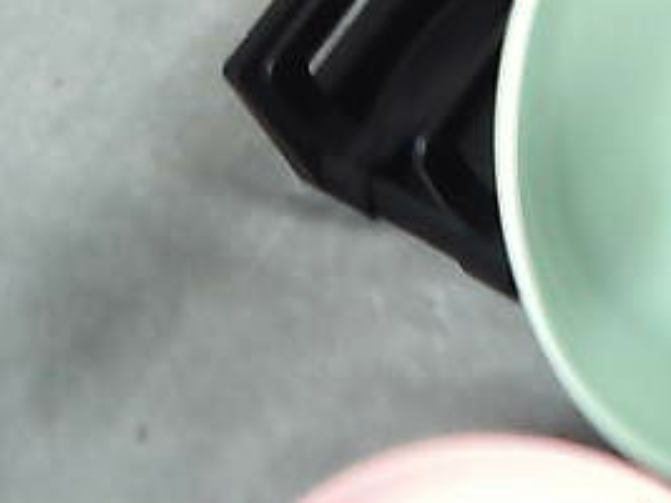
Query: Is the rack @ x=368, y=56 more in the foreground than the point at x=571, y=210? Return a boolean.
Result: false
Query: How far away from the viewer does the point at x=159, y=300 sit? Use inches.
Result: about 18.0 inches
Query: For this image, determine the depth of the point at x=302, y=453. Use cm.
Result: about 40.9 centimeters
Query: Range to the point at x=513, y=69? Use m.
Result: about 0.254 meters
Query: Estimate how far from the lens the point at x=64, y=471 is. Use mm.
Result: about 440 millimeters
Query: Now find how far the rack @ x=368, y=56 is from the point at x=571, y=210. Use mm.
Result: about 159 millimeters
